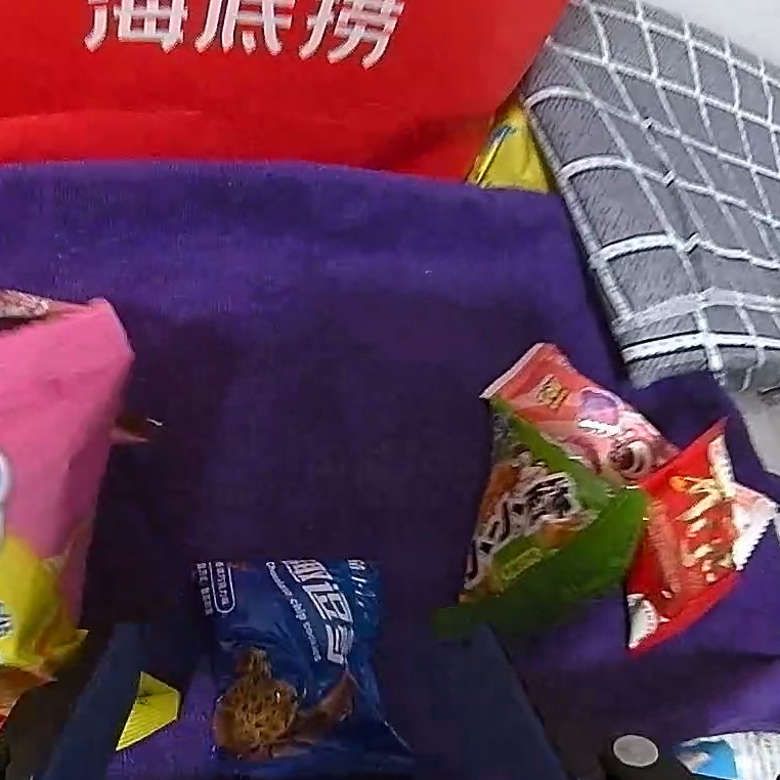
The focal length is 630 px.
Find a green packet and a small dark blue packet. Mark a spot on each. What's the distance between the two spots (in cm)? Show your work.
Green packet: pixel (557, 532), depth ≈ 15.0 cm
Small dark blue packet: pixel (295, 630), depth ≈ 15.3 cm
Gap in the image plane ≈ 7.0 cm
Depth gap = 15.3 − 15.0 = 0.3 cm
Distance = √(gap in the image plane² + depth gap²) = √(7.0² + 0.3²) = 7.0 cm
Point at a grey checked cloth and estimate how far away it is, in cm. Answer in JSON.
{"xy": [687, 154], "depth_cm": 25.7}
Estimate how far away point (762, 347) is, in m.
0.220
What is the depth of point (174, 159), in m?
0.195
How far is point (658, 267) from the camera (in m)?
0.208
